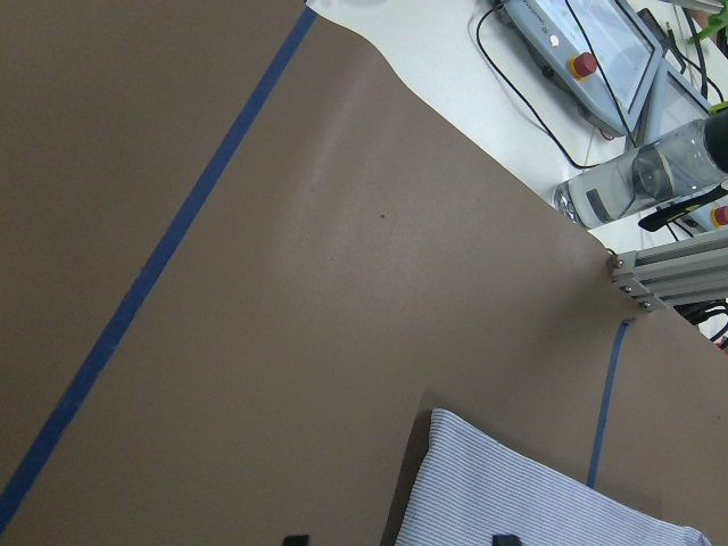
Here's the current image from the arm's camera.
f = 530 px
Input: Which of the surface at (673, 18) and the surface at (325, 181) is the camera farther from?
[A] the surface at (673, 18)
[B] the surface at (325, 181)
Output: [A] the surface at (673, 18)
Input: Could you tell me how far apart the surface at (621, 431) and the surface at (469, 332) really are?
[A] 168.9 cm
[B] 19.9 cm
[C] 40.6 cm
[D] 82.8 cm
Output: [B] 19.9 cm
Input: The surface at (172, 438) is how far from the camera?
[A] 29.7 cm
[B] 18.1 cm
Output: [A] 29.7 cm
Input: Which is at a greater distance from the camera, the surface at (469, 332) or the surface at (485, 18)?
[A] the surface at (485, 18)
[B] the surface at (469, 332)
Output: [A] the surface at (485, 18)
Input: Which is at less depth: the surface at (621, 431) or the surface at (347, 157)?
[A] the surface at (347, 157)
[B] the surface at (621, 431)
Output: [A] the surface at (347, 157)
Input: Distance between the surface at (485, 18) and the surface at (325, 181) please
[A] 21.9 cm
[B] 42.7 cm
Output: [B] 42.7 cm
